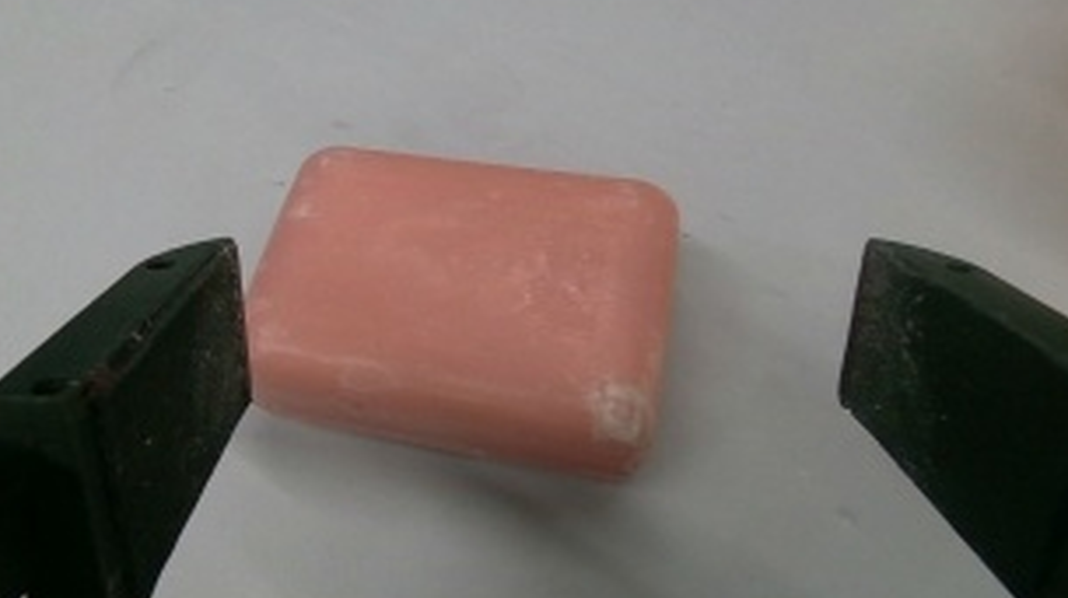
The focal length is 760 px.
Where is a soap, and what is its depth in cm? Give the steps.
Position in the image: (470, 295)
Edges: (439, 449), (479, 161)
Size in the image = √((479 - 439)² + (449 - 161)²) = 291 px
Actual size ≈ 5.5 cm
Distance from the camera = focal length × actual size / size in the image = 760 × 5.5 / 291 = 14.4 cm
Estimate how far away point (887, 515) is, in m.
0.133
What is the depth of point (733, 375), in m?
0.149
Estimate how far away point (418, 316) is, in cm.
13.2
